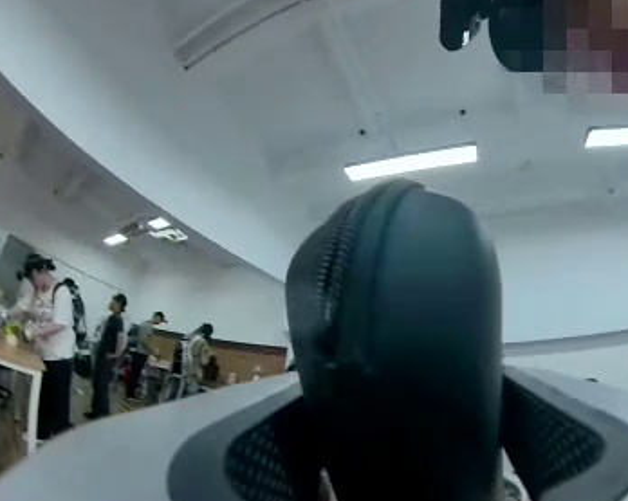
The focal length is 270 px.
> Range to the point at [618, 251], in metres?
1.831 metres from the camera.
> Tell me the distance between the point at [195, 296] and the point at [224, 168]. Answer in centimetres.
Approximately 336.3 centimetres.
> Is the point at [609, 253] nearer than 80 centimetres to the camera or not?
no
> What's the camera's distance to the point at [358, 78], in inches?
86.5 inches from the camera.
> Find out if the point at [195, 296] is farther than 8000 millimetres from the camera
no
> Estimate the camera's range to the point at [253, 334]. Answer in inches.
171.9 inches.
